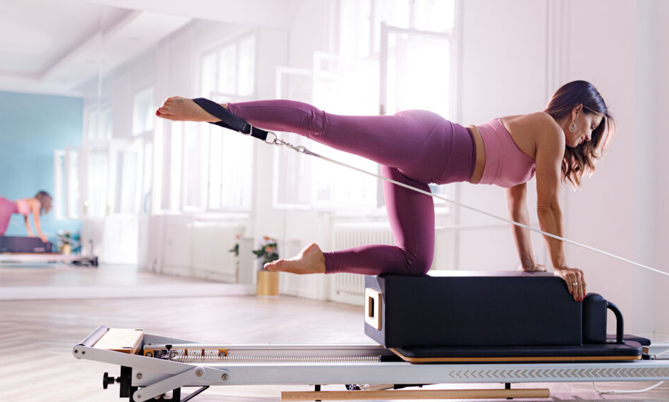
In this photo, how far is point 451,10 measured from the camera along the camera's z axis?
5559mm

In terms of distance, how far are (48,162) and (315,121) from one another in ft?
16.7

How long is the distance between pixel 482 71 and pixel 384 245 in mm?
2825

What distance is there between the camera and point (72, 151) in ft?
21.9

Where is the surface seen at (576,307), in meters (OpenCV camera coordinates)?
(0.82, 0.36, 2.34)

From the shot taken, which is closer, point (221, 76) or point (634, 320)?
point (634, 320)

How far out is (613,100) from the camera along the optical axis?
12.5ft

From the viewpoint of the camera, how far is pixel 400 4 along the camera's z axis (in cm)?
612

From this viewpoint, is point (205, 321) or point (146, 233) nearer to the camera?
point (205, 321)

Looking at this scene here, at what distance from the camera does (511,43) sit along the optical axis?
458cm

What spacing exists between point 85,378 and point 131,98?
4.58 metres

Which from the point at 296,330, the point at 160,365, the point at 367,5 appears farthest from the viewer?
the point at 367,5

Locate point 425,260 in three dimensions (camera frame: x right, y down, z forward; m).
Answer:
(0.32, 0.21, 2.47)

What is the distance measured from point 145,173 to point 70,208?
0.76 m

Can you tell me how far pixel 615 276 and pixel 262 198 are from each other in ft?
14.2

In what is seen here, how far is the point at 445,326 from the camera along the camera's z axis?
2.30 meters

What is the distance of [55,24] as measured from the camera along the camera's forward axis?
6.71 metres

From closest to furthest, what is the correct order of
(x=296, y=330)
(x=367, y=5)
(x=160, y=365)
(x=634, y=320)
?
(x=160, y=365)
(x=634, y=320)
(x=296, y=330)
(x=367, y=5)

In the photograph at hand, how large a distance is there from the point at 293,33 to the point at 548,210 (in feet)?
18.2

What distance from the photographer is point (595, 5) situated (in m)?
3.95

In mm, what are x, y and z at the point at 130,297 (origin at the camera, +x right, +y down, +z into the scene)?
(-1987, 938, 6879)

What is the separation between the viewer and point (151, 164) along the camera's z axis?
22.9ft

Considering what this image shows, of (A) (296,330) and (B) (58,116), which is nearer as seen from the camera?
(A) (296,330)
